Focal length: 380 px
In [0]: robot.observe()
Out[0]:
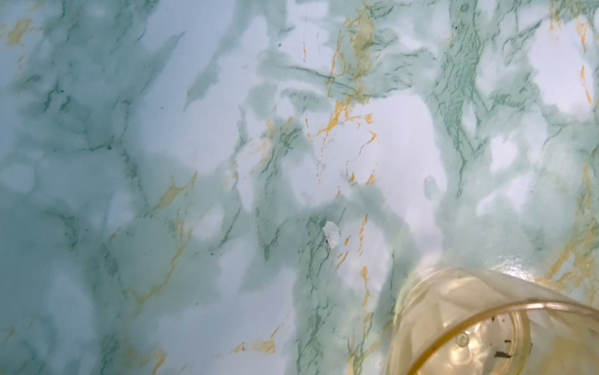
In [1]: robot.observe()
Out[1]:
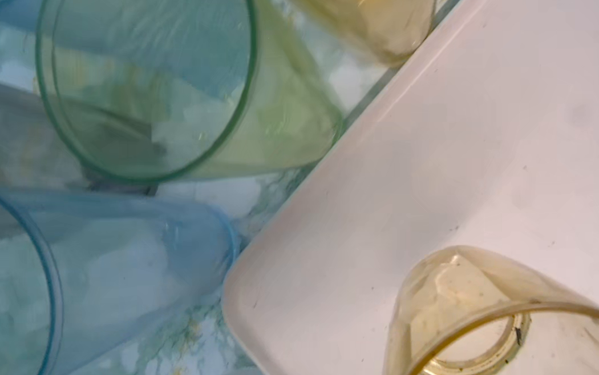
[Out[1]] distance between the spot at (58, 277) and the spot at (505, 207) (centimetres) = 21.7
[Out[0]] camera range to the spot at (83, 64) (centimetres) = 19.3
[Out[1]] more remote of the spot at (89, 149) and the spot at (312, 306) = spot at (312, 306)
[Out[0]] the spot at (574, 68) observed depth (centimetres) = 17.2
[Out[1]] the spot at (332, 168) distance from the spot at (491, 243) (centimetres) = 11.1
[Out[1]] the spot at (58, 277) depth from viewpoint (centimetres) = 15.8
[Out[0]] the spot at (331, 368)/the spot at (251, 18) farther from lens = spot at (251, 18)
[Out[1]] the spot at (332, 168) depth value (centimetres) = 25.4
